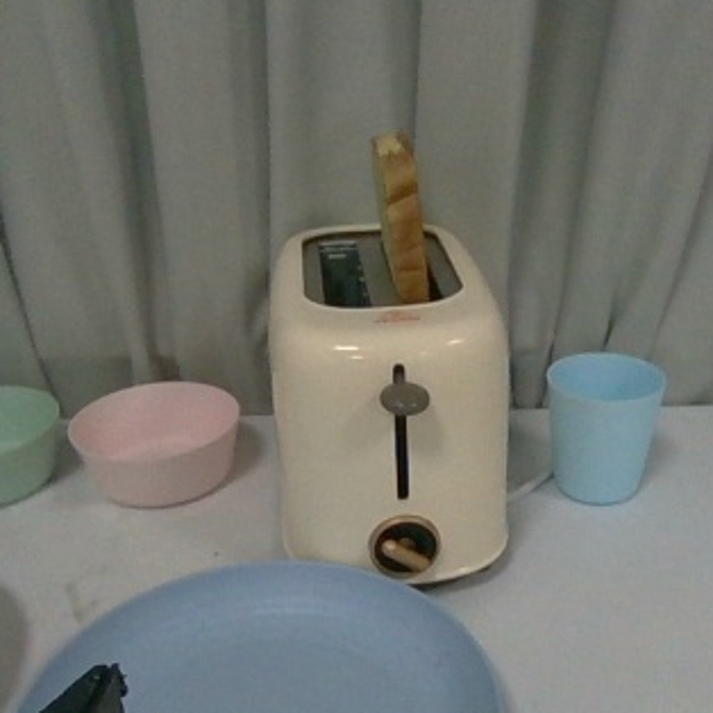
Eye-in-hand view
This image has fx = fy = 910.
If the toaster located at column 389, row 389 were turned to face toward the light blue cup located at column 621, row 416, which way would it face in the image, right or left?
Right.
Which direction, as seen by the camera, would carry the light blue cup located at column 621, row 416 away from the toaster located at column 389, row 389 rather than toward it: right or left?
Right.
Scanning the photo bottom row first and moving up, which gets encountered later, the toaster located at column 389, row 389 or the bread slice located at column 393, row 162?
The bread slice.
